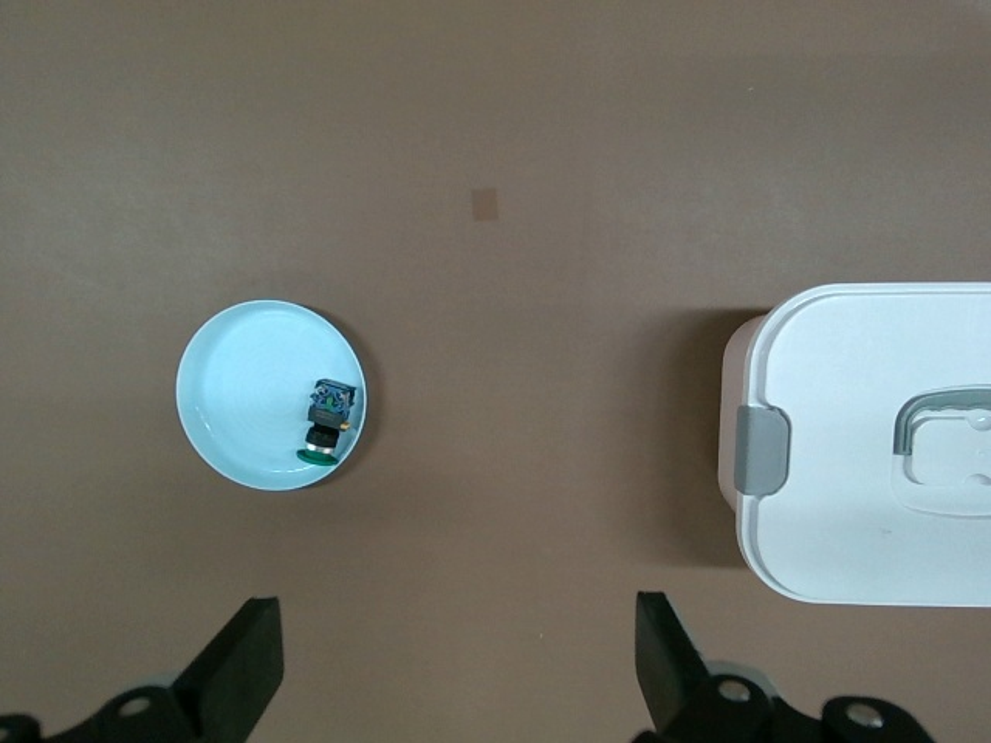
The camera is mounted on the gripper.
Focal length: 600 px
Measured across, the blue plate comes to 7.3 inches.
The camera sees the blue plate at a depth of 23.1 inches.
From where the picture was taken, the white box is about 16.8 inches away.
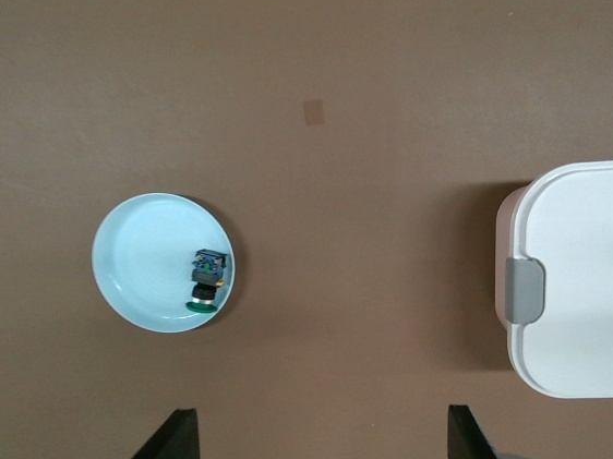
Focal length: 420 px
The camera sees the blue plate at a depth of 22.0 inches.
From where the picture was taken, the box is about 15.9 inches away.
